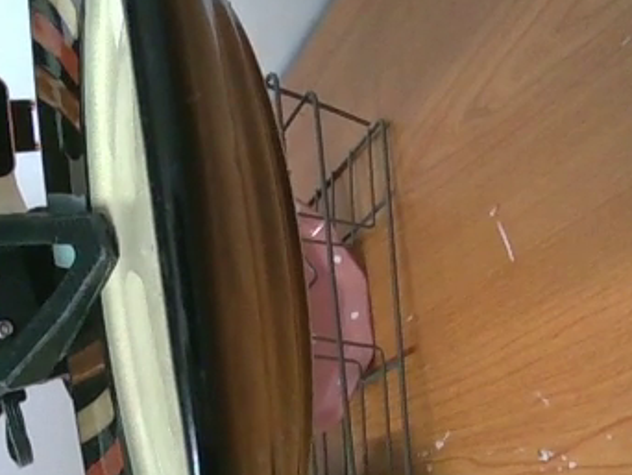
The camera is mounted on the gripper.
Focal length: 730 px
What's the camera-distance offset of point (2, 450) beyond point (237, 370)? Use centimetres. Format: JSON
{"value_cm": 78.2}
Need depth of point (324, 185) from the camera. Use centimetres. Format: JSON
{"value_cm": 57.2}
Estimate the true distance between point (435, 133) and point (324, 185). Use centimetres. Format: JSON
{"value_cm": 14.2}
Out of point (52, 401) and point (435, 133), which is closer in? Format: JSON
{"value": "point (435, 133)"}
In three-dimensional space, how far apart are point (237, 370) and point (627, 366)? Use centimetres. Format: JSON
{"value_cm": 26.4}
What depth would a depth sensor at the camera report for point (523, 39)? Use centimetres. Format: JSON
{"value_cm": 38.1}
